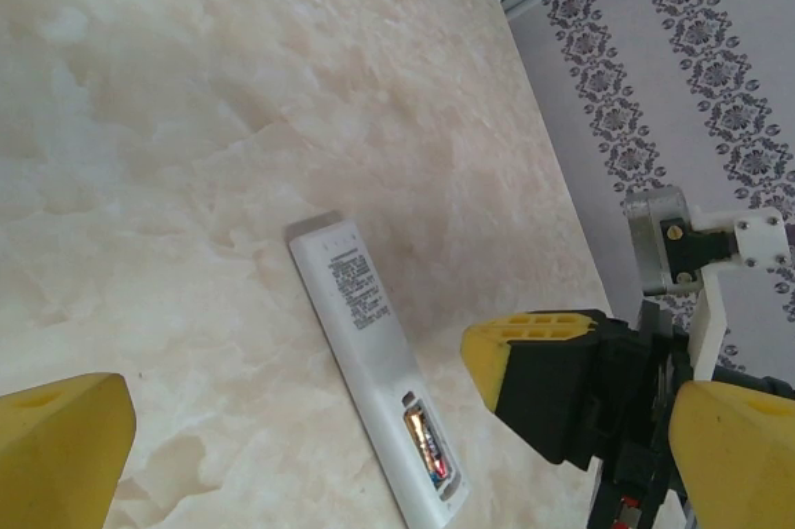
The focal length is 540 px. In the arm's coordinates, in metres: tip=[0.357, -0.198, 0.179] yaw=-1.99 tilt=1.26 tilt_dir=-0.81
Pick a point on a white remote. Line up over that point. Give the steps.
White remote: pixel (365, 340)
Going straight down, the gripper lands at: (30, 487)
Error right in the picture ≈ 0.133 m
Error up in the picture ≈ 0.087 m
Picture right, in the arm's axes = (cos(yaw), sin(yaw)) = (cos(-1.99), sin(-1.99)) = (-0.407, -0.913)
Picture up, in the arm's axes = (-sin(yaw), cos(yaw)) = (0.913, -0.407)
Move = error right · picture right + error up · picture up = 0.133 · (-0.407, -0.913) + 0.087 · (0.913, -0.407) = (0.025, -0.157) m
Goal = tip + move = (0.357, -0.198) + (0.025, -0.157) = (0.382, -0.355) m
Distance to move = √(0.025² + (-0.157)²) = 0.159 m
Already lined up (within 0.02 m)? 0.159 ≥ 0.02, so no
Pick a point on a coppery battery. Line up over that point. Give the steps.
Coppery battery: pixel (431, 442)
Going straight down, the gripper lands at: (30, 487)
Error right in the picture ≈ 0.191 m
Error up in the picture ≈ 0.043 m
Picture right, in the arm's axes = (cos(yaw), sin(yaw)) = (cos(-1.99), sin(-1.99)) = (-0.407, -0.913)
Picture up, in the arm's axes = (-sin(yaw), cos(yaw)) = (0.913, -0.407)
Move = error right · picture right + error up · picture up = 0.191 · (-0.407, -0.913) + 0.043 · (0.913, -0.407) = (-0.038, -0.192) m
Goal = tip + move = (0.357, -0.198) + (-0.038, -0.192) = (0.319, -0.390) m
Distance to move = √((-0.038)² + (-0.192)²) = 0.196 m
Already lined up (within 0.02 m)? 0.196 ≥ 0.02, so no
